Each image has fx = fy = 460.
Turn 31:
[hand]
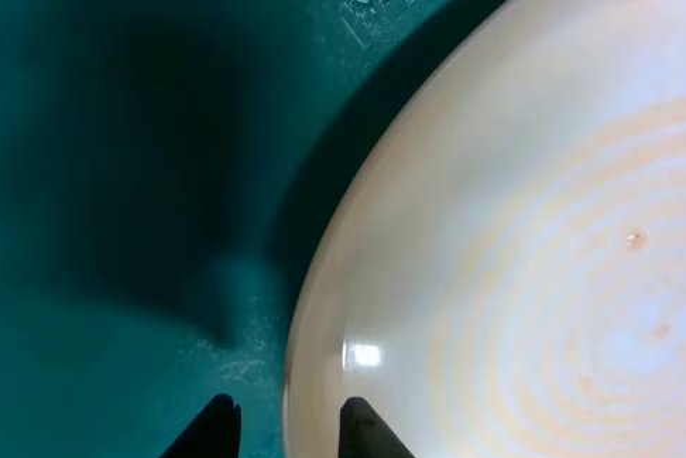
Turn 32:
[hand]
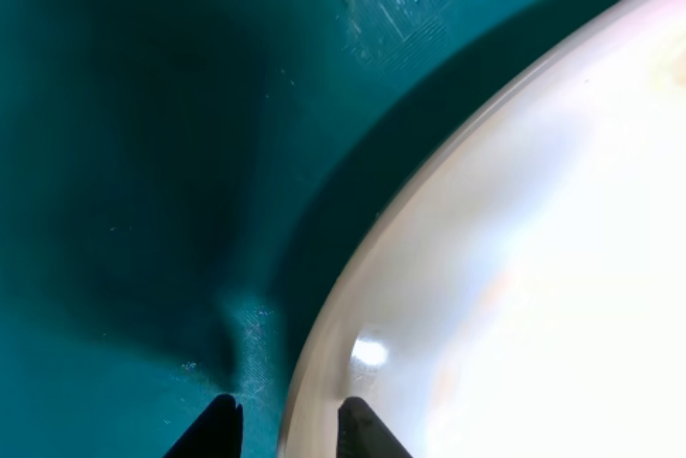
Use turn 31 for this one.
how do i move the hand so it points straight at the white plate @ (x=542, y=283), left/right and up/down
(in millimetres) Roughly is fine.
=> 57 to the right / 22 up
